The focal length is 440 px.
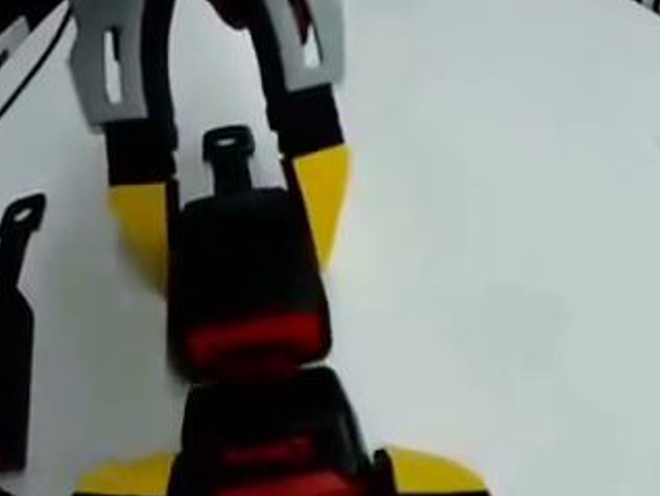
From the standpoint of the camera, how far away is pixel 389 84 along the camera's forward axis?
0.293 m

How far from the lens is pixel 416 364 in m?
0.151

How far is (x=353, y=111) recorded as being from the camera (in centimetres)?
26.6

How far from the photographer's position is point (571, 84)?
0.322m

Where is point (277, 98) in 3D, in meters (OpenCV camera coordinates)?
(-0.017, -0.052, 0.144)

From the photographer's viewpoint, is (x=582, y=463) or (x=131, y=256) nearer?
(x=582, y=463)

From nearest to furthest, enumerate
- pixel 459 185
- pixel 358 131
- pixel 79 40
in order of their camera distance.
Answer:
pixel 79 40, pixel 459 185, pixel 358 131

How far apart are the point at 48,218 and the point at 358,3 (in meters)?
0.399

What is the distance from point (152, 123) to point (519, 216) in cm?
17.1

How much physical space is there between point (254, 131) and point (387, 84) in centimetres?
10.8

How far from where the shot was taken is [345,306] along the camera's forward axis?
167mm

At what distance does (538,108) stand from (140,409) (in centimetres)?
30.7

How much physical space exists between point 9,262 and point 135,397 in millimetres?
106

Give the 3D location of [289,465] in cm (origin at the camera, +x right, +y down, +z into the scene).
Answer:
(-0.9, 5.4, 10.0)

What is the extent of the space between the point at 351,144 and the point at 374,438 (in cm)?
16.1

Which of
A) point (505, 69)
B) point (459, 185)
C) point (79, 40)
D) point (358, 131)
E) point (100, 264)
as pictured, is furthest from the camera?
point (505, 69)

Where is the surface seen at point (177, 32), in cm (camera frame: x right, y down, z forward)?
(-14.7, -22.1, 38.5)

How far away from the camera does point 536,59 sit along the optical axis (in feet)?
1.160

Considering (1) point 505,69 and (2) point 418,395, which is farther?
(1) point 505,69

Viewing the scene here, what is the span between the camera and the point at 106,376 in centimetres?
14.1

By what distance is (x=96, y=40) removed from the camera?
4.69 inches

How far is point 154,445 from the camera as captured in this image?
126 mm

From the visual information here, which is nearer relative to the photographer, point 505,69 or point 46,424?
point 46,424
